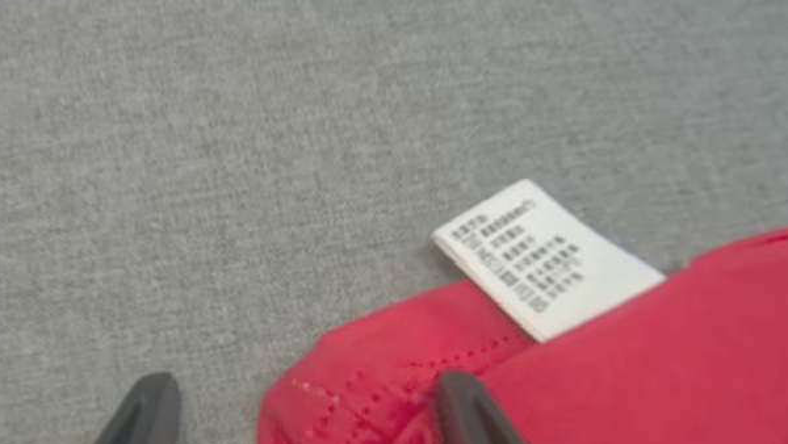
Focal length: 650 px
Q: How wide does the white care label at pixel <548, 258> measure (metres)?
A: My estimate is 0.030 metres.
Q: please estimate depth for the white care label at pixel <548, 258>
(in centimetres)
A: It's about 11.3 centimetres away.
